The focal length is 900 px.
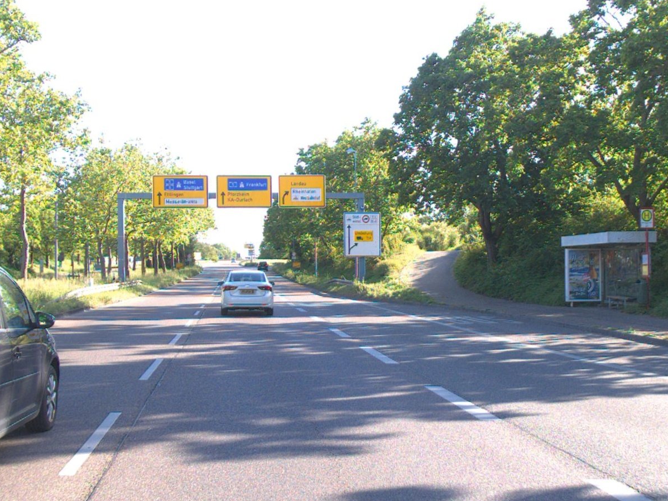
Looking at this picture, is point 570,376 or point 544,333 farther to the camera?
point 544,333

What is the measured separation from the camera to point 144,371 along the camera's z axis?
43.1 feet

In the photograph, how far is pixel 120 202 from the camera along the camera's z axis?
211 ft

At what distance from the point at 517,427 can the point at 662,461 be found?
1816 mm

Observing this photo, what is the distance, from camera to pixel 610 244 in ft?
117

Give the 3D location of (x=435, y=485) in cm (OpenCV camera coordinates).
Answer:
(71, 158, 632)

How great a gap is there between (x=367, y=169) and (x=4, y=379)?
5601 cm

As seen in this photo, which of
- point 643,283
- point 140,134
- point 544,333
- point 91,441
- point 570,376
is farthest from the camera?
point 140,134

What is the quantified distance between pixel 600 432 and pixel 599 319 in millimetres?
16708

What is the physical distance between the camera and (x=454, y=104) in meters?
37.7

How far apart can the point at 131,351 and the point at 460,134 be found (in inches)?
919

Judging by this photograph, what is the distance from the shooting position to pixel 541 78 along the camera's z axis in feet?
102

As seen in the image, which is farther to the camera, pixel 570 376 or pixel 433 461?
pixel 570 376

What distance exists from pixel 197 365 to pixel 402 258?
42.5 metres

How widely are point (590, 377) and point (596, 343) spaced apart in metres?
6.22

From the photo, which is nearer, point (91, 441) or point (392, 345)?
point (91, 441)

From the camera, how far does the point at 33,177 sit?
3999 centimetres

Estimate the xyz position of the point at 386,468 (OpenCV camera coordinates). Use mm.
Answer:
(402, 1587, 6847)

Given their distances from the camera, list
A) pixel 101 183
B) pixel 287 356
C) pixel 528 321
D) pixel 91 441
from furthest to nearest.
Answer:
pixel 101 183 → pixel 528 321 → pixel 287 356 → pixel 91 441

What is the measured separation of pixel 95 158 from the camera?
64548 mm

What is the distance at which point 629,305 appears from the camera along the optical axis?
28432mm

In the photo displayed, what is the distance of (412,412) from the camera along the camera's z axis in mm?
9578

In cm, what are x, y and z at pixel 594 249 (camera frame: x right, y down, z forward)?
(963, -3, 3321)
